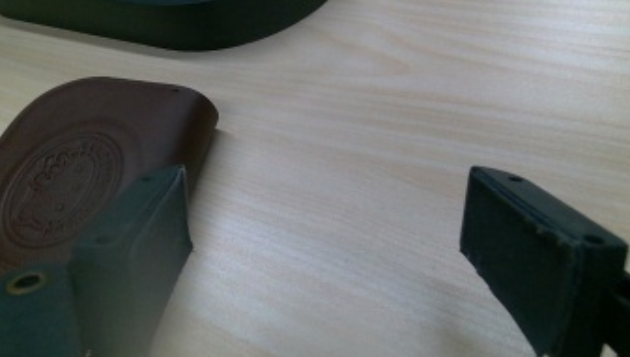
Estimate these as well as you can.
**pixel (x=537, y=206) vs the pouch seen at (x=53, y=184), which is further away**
The pouch seen at (x=53, y=184) sits farther back.

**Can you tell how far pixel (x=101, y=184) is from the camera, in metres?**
0.139 m.

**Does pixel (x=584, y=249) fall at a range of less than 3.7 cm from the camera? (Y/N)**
N

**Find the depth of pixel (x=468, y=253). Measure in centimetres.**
Roughly 10.2 cm from the viewpoint.

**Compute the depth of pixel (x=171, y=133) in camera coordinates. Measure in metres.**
I'd estimate 0.150 m.

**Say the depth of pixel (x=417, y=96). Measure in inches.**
I'd estimate 6.9 in.

